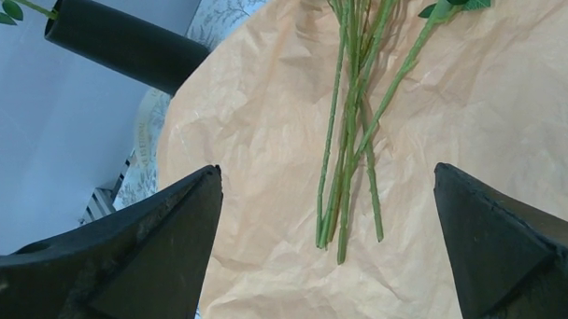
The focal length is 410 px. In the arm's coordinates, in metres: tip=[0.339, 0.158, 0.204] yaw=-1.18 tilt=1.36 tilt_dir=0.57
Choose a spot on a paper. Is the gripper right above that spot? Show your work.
Paper: at (558, 96)
Going straight down, the gripper lands at: (499, 230)
Error right in the image ≈ 0.055 m
Error up in the image ≈ 0.079 m
Image right, in the arm's axes = (cos(yaw), sin(yaw)) = (cos(-1.18), sin(-1.18)) = (0.381, -0.925)
Image up, in the arm's axes = (-sin(yaw), cos(yaw)) = (0.925, 0.381)
Move = error right × image right + error up × image up = 0.055 × (0.381, -0.925) + 0.079 × (0.925, 0.381) = (0.094, -0.021) m
New position = tip + move = (0.339, 0.158) + (0.094, -0.021) = (0.433, 0.137) m
Length of the move = √(0.094² + (-0.021)²) = 0.096 m
Lined up (within 0.02 m)? 0.096 ≥ 0.02, so no
